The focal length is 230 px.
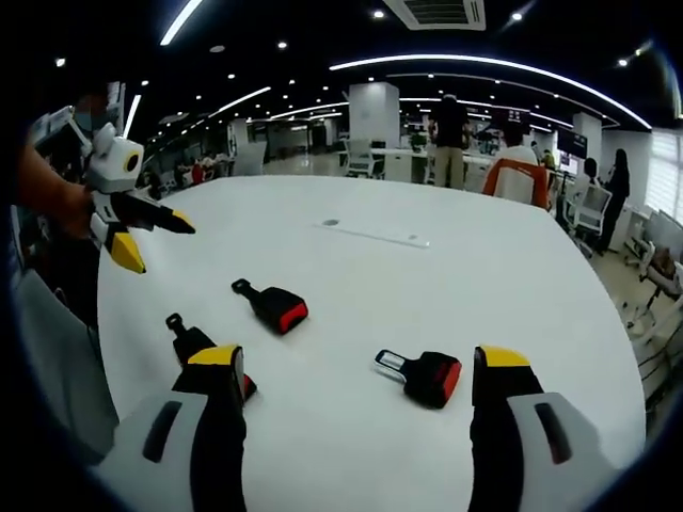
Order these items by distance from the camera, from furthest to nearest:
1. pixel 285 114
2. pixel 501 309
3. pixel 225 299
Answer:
pixel 285 114
pixel 225 299
pixel 501 309

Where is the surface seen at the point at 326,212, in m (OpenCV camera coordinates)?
(-0.070, -0.113, 0.666)

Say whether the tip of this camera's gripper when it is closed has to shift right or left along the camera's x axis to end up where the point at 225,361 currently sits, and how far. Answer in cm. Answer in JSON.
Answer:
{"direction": "left", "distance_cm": 6.2}

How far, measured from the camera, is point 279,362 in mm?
227

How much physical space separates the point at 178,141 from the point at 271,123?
110.71 inches

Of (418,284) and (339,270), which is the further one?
(339,270)

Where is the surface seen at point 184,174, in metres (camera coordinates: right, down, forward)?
(-3.802, -1.750, 3.946)

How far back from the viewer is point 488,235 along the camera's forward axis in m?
0.498

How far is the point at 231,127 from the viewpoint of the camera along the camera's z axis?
5074 mm

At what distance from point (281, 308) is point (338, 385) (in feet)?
0.389

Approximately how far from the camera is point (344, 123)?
549.9cm

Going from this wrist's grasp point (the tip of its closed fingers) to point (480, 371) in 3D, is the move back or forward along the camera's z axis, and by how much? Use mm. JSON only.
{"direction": "back", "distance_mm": 46}

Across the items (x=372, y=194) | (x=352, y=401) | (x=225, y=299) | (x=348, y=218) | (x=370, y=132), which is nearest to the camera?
(x=352, y=401)

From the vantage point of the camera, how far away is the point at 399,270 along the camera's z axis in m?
0.383

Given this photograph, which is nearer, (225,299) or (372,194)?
(225,299)

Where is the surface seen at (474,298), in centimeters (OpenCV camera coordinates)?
(19.3, 7.4, 30.5)

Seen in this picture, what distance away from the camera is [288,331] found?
10.61 inches

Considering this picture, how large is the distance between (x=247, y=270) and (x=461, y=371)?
389mm

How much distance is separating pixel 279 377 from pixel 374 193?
0.751 meters

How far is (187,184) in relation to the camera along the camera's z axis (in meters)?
4.033

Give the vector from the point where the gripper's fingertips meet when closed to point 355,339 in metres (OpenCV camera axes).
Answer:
(0.004, 0.046, 0.131)

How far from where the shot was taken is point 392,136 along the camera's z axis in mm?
4447

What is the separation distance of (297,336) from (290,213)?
48.7 centimetres

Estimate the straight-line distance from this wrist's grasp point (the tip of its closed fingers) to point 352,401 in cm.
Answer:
10.4

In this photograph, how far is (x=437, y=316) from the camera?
28.1 cm

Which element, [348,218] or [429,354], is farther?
[348,218]

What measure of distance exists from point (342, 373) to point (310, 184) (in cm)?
99.4
